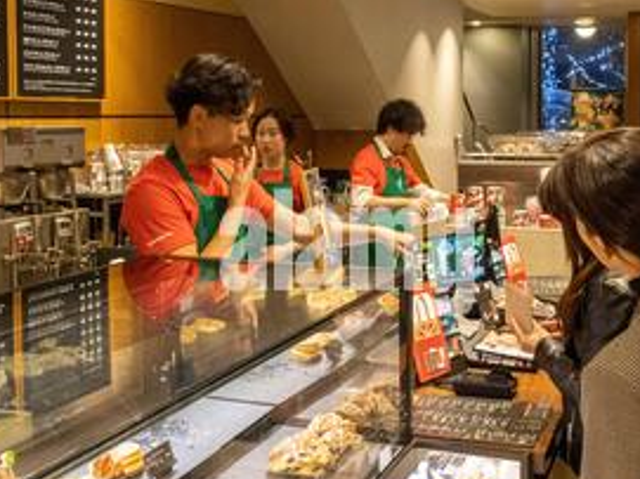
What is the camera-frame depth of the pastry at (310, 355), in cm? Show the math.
Opposite edges: (291, 353), (324, 354)
True size across the line of sight ≈ 7.2 cm
Apparent size = √((324 - 291)² + (354 - 353)²) = 33 px
Focal length ≈ 1000 px
Depth = focal length · true size / apparent size = 1000 · 7.2 / 33 = 218.2 cm
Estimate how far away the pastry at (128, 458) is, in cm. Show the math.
Opposite edges: (128, 441), (128, 475)
True size across the line of sight ≈ 6.0 cm
Apparent size = 475 - 441 = 34 px
Depth = focal length · true size / apparent size = 1000 · 6.0 / 34 = 176.5 cm
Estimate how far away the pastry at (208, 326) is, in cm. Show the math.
Opposite edges: (191, 324), (225, 327)
True size across the line of sight ≈ 6.6 cm
Apparent size = √((225 - 191)² + (327 - 324)²) = 34 px
Depth = focal length · true size / apparent size = 1000 · 6.6 / 34 = 194.1 cm
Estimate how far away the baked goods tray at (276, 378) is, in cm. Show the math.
Opposite edges: (213, 395), (355, 349)
True size across the line of sight ≈ 31.7 cm
Apparent size = √((355 - 213)² + (395 - 349)²) = 149 px
Depth = focal length · true size / apparent size = 1000 · 31.7 / 149 = 212.8 cm
